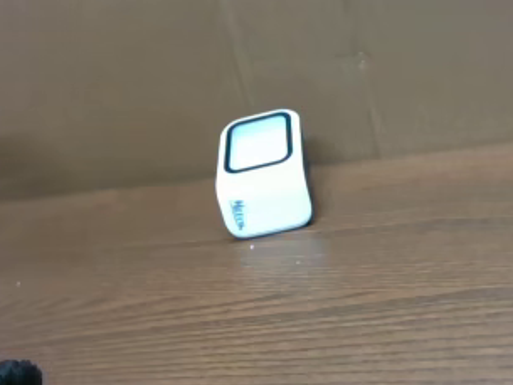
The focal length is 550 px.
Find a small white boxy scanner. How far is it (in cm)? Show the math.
Position in the image: (261, 184)
Edge pixels: (218, 180), (304, 167)
Span in the image = √((304 - 218)² + (180 - 167)²) = 87 px
Real span ≈ 8.7 cm
Depth = focal length · real span / span in the image = 550 · 8.7 / 87 = 55.0 cm
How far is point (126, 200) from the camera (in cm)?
74.8
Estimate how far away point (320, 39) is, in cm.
61.2
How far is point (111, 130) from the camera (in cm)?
76.6
